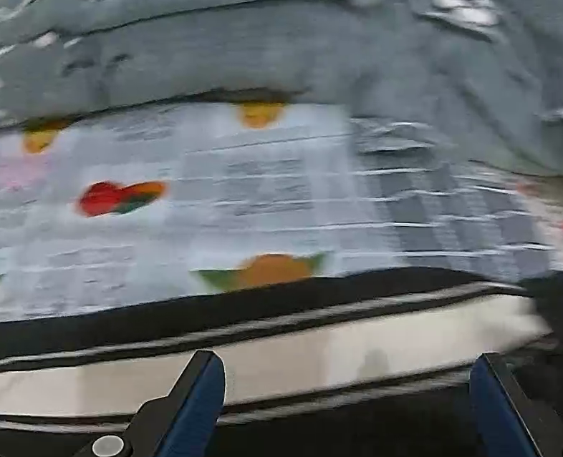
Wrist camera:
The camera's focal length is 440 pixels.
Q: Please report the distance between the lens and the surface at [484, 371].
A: The surface at [484, 371] is at a depth of 9.8cm.
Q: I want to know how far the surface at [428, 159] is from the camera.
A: In camera coordinates, the surface at [428, 159] has a depth of 36.9cm.
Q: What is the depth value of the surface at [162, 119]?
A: Relative to the camera, the surface at [162, 119] sits at a depth of 42.8cm.
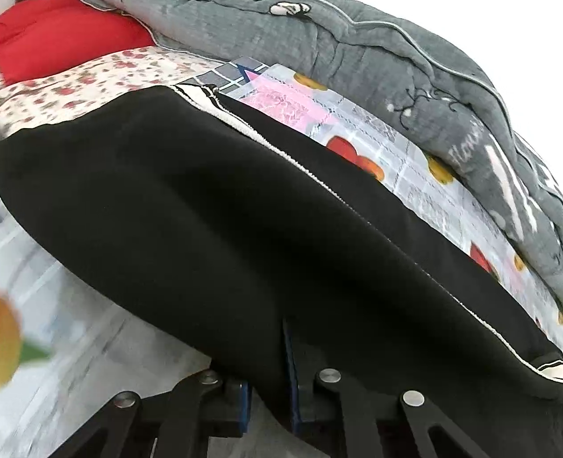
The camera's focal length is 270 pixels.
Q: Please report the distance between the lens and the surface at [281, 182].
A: The surface at [281, 182] is at a depth of 10.7cm.
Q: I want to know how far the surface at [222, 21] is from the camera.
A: In camera coordinates, the surface at [222, 21] has a depth of 34.8cm.
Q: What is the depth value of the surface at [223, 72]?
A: Relative to the camera, the surface at [223, 72] sits at a depth of 33.4cm.
